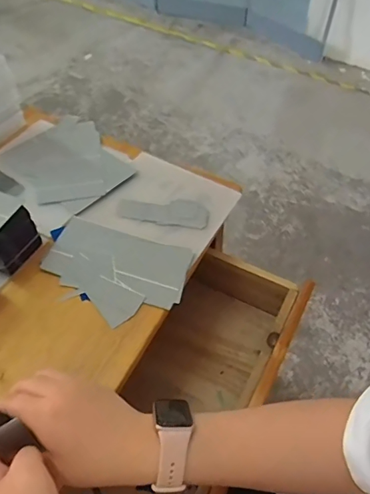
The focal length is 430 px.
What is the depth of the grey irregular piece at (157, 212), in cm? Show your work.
Edge pixels: (117, 206), (209, 216)
Real span ~ 11.5 cm
Apparent span = sqrt((209 - 117)**2 + (216 - 206)**2) = 93 px
Distance from the camera = focal length * real span / apparent span = 430 * 11.5 / 93 = 53.2 cm
